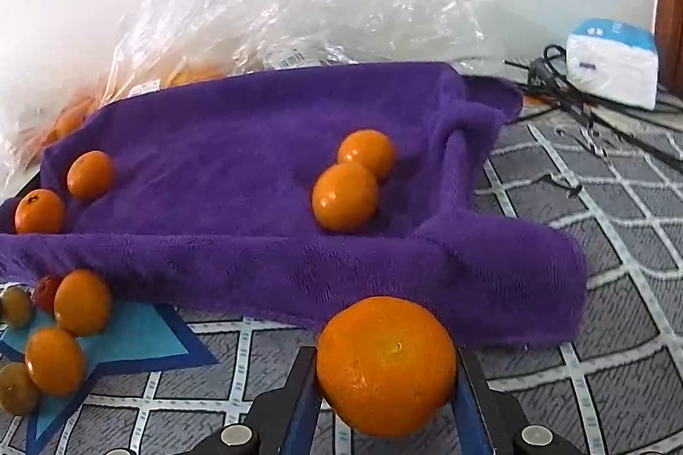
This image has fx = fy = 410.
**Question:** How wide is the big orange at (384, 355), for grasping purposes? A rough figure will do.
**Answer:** ~4cm

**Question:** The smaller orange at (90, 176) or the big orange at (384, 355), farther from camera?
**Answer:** the smaller orange

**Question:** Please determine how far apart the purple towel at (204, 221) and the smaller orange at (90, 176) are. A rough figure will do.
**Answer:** ~12cm

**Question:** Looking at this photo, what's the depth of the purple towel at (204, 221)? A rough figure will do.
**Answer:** ~21cm

